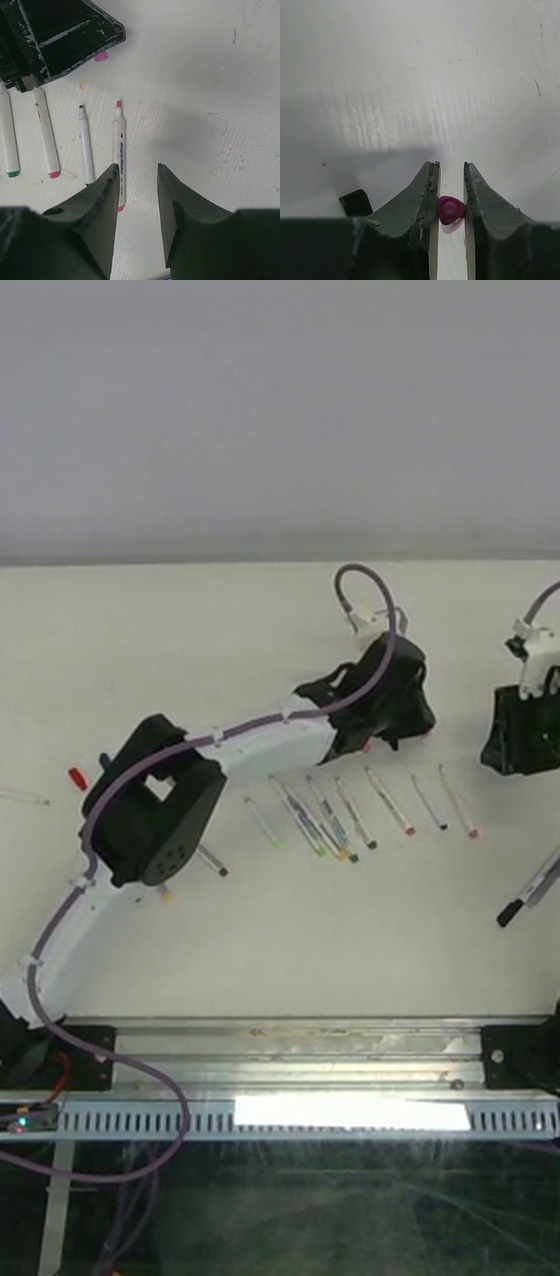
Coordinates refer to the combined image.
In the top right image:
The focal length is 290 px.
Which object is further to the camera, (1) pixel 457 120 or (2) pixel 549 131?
(2) pixel 549 131

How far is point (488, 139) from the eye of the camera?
0.18 meters

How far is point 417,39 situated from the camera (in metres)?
0.16

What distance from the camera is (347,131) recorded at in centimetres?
14.6

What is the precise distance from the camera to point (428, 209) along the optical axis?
0.09 metres

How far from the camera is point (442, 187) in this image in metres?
0.17

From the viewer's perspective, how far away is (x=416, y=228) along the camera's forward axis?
68 millimetres

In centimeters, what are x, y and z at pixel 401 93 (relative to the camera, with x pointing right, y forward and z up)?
(-0.9, 15.6, 2.5)

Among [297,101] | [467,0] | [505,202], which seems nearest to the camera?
[505,202]

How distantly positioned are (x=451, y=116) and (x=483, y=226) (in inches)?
4.28

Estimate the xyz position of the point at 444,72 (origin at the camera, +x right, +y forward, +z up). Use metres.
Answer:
(0.014, 0.165, 0.038)

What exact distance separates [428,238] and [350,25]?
108mm

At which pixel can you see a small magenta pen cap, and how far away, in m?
(451,210), 0.121 m

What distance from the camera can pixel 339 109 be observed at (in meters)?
0.14

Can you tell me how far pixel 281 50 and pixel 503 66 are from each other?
12.5 cm

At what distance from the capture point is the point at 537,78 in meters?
0.20

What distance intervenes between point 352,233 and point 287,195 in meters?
0.12

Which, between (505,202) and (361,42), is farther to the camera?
(361,42)
